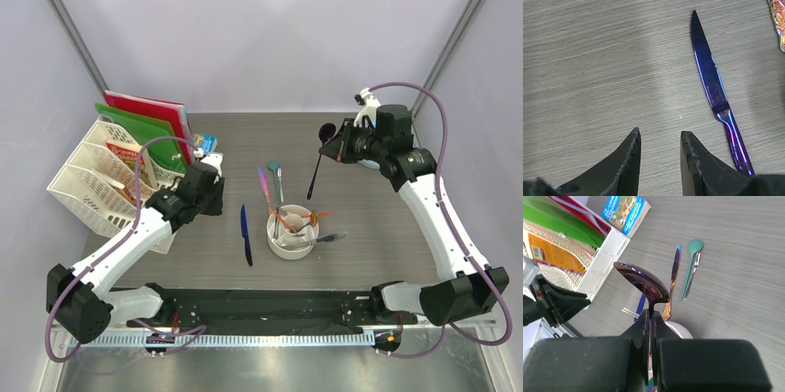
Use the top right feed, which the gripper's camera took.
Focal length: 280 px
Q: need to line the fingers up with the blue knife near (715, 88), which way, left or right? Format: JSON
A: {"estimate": "right"}
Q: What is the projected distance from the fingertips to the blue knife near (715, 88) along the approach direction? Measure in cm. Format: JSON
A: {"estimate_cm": 11.8}
